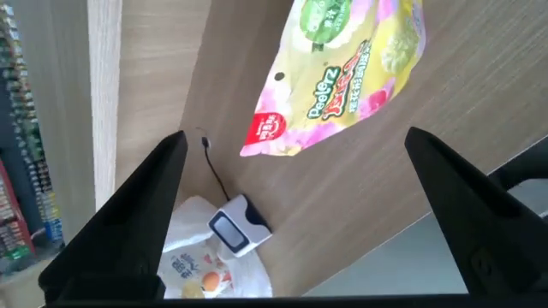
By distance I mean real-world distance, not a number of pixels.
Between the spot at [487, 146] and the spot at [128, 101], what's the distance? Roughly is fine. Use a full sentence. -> As the crow flies, the spot at [487, 146] to the spot at [128, 101] is 53 centimeters.
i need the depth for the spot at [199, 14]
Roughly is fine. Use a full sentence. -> The distance from the camera to the spot at [199, 14] comes out to 45 centimeters.
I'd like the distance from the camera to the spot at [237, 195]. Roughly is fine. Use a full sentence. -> The spot at [237, 195] lies at roughly 62 centimeters from the camera.
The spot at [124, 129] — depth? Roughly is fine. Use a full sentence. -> Relative to the camera, the spot at [124, 129] sits at a depth of 54 centimeters.
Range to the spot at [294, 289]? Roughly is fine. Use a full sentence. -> The depth of the spot at [294, 289] is 59 centimeters.
